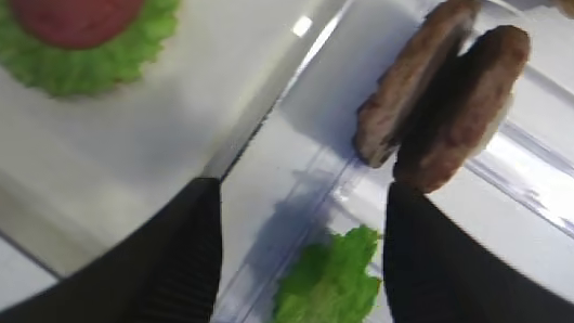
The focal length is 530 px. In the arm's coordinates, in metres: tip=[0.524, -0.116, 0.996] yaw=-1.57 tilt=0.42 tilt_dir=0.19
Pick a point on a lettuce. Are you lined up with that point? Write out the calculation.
Lettuce: at (327, 293)
Where the gripper would land: (333, 153)
Error right in the picture ≈ -0.001 m
Error up in the picture ≈ -0.062 m
Picture right, in the arm's axes = (cos(yaw), sin(yaw)) = (cos(-1.57), sin(-1.57)) = (0.001, -1.000)
Picture up, in the arm's axes = (-sin(yaw), cos(yaw)) = (1.000, 0.001)
Move = error right × picture right + error up × picture up = -0.001 × (0.001, -1.000) + (-0.062) × (1.000, 0.001) = (-0.062, 0.001) m
Target = tip + move = (0.524, -0.116) + (-0.062, 0.001) = (0.462, -0.115) m
Distance to move = √((-0.062)² + 0.001²) = 0.062 m
Lined up (within 0.02 m)? 0.062 ≥ 0.02, so no
